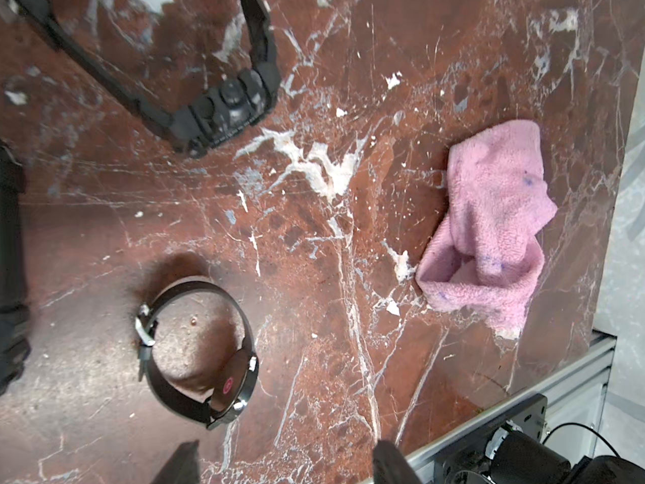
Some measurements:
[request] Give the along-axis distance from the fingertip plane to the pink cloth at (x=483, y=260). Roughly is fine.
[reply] around 7 inches
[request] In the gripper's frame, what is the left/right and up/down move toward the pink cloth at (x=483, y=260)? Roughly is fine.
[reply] right 6 inches / down 1 inch
